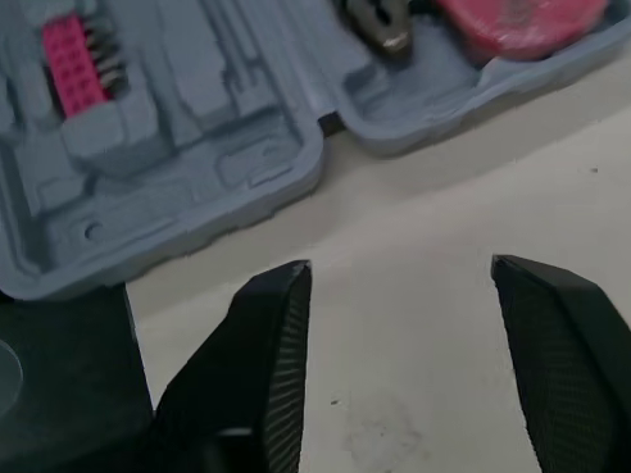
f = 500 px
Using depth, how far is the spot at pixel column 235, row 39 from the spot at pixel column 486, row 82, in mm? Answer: 98
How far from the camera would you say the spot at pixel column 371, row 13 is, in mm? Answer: 190
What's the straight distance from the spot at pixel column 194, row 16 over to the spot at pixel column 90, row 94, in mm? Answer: 50
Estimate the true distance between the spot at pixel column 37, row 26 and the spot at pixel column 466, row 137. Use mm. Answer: 176
